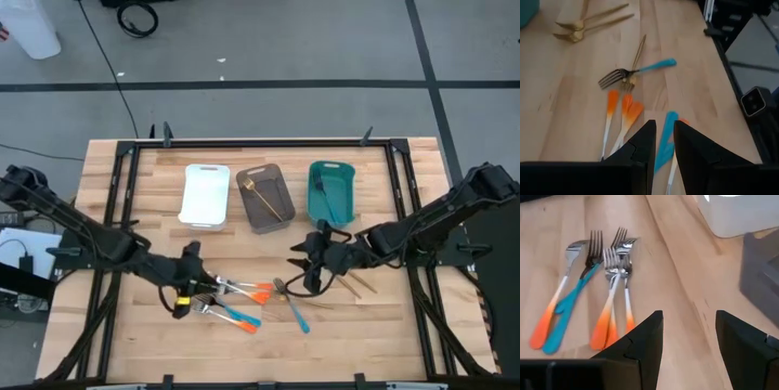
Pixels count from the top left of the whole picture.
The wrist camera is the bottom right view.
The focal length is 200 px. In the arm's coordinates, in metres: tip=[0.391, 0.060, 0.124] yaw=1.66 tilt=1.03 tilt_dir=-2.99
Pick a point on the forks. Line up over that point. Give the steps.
Forks: pixel (612, 289)
Spot straight below the gripper: (695, 379)
Error right in the image ~ -0.115 m
Error up in the image ~ 0.123 m
Image right, in the arm's axes = (cos(yaw), sin(yaw)) = (cos(1.66), sin(1.66)) = (-0.089, 0.996)
Image up, in the arm's axes = (-sin(yaw), cos(yaw)) = (-0.996, -0.089)
Move = error right * image right + error up * image up = -0.115 * (-0.089, 0.996) + 0.123 * (-0.996, -0.089) = (-0.112, -0.125) m
New position = tip + move = (0.391, 0.060) + (-0.112, -0.125) = (0.279, -0.065) m
Distance to move = sqrt((-0.112)**2 + (-0.125)**2) = 0.168 m
Lined up to begin with (within 0.02 m)? 0.168 >= 0.02, so no
